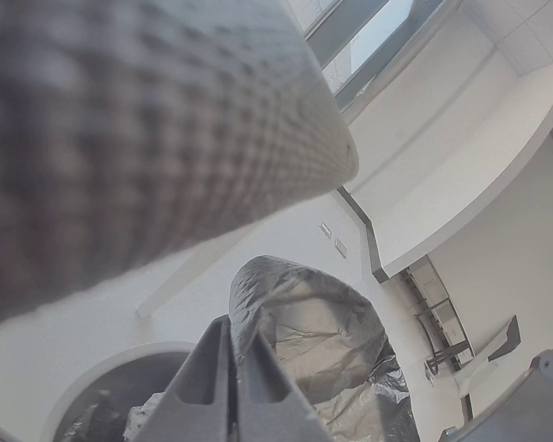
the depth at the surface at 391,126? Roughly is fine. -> About 233 cm
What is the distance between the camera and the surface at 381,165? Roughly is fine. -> About 254 cm
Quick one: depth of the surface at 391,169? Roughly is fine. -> About 252 cm
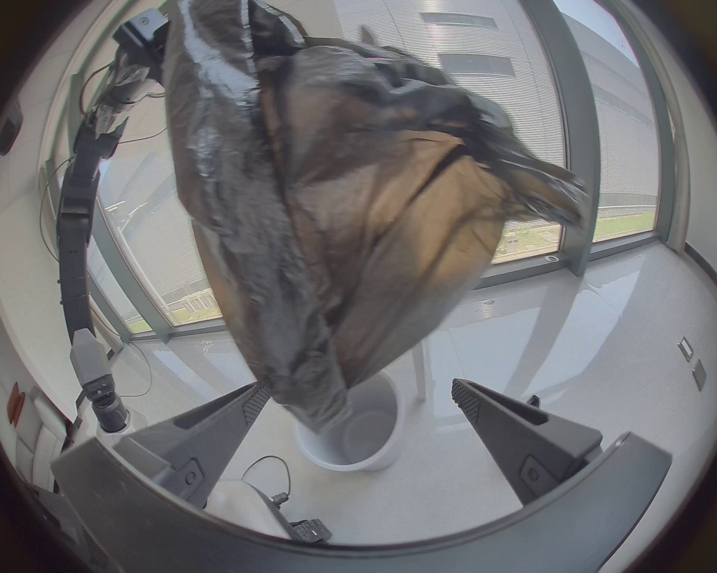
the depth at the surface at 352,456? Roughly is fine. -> About 43 cm
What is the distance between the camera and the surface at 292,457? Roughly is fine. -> About 45 cm
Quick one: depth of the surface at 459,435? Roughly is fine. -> About 40 cm
